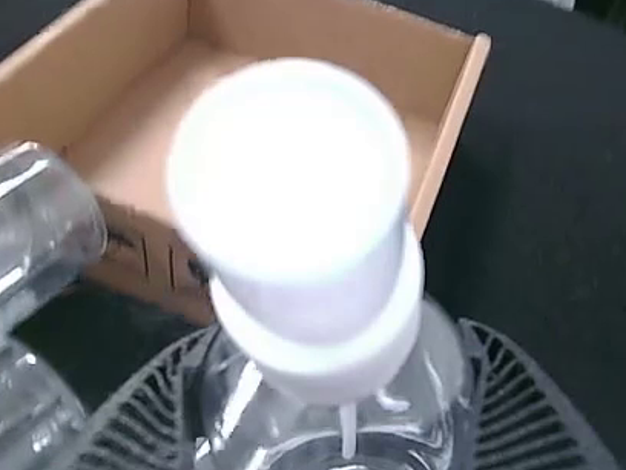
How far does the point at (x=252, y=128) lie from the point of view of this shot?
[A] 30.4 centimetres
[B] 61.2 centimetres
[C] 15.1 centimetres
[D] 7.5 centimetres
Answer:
D
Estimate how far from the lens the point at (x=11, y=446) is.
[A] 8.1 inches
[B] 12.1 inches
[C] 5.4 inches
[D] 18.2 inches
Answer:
A
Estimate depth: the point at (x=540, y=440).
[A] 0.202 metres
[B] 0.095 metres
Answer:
B
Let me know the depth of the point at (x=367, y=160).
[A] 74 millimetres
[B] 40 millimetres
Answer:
A
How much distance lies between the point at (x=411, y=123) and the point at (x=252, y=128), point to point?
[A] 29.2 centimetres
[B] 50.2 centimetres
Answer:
A
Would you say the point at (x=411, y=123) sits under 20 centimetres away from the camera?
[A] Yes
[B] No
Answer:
B
